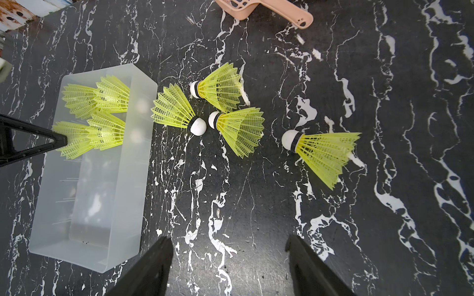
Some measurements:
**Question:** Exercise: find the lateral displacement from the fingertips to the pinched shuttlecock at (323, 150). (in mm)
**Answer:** It's 101 millimetres right.

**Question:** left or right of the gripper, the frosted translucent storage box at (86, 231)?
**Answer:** It's left for the frosted translucent storage box at (86, 231).

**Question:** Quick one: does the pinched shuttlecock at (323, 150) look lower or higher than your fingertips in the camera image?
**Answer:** The pinched shuttlecock at (323, 150) is higher in the camera image.

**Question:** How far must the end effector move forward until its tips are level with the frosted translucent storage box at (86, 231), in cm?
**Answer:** 15.2 centimetres.

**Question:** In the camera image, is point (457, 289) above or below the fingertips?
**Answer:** In the camera image, point (457, 289) is below the fingertips.

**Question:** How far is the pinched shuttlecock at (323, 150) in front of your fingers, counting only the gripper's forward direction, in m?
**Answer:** 0.101 metres.

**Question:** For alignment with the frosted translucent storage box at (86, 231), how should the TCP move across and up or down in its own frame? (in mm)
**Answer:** To line the gripper up with the frosted translucent storage box at (86, 231) in its own frame, it should move 275 millimetres left and 183 millimetres down.

